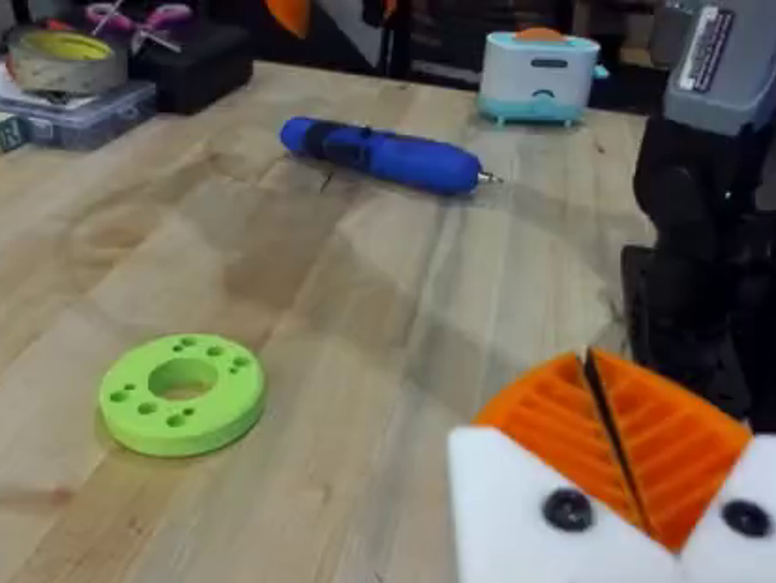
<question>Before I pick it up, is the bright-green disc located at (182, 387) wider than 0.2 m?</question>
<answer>No</answer>
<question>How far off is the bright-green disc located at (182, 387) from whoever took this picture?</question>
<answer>0.403 m</answer>
